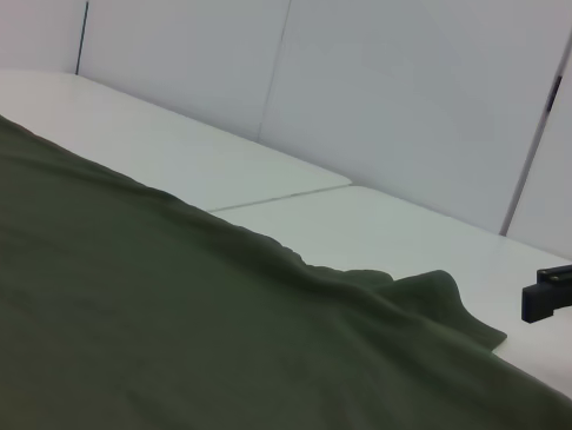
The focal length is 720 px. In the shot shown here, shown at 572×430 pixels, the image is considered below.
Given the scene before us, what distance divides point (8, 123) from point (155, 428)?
0.53 meters

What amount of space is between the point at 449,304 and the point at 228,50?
606 millimetres

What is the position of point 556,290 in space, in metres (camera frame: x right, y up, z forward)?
(0.167, -0.047, 0.456)

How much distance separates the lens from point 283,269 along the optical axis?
55.8 centimetres

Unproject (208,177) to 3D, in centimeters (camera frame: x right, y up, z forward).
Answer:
(-8.6, 4.2, 79.4)

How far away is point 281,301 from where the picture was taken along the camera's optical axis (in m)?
0.51

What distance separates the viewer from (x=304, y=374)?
423mm

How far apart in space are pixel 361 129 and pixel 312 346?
0.54 metres

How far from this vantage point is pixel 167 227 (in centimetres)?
60.1

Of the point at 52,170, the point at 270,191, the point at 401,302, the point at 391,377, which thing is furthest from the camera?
the point at 270,191

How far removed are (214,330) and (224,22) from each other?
2.257ft

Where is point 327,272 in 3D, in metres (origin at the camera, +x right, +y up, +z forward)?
(0.034, -0.048, 0.592)

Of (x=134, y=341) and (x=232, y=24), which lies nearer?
(x=134, y=341)

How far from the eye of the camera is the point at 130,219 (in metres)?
0.60

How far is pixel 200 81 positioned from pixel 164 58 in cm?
7.8

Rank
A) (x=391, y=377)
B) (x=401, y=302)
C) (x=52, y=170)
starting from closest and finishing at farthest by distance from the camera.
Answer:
1. (x=391, y=377)
2. (x=401, y=302)
3. (x=52, y=170)

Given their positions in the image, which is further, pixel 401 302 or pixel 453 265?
pixel 453 265

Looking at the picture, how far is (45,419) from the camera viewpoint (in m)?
0.32

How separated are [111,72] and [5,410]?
909 millimetres

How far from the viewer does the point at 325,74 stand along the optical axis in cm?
96.5

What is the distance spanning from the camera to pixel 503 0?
2.735 feet

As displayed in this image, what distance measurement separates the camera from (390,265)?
0.66 m

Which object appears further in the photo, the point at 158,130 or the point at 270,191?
the point at 158,130
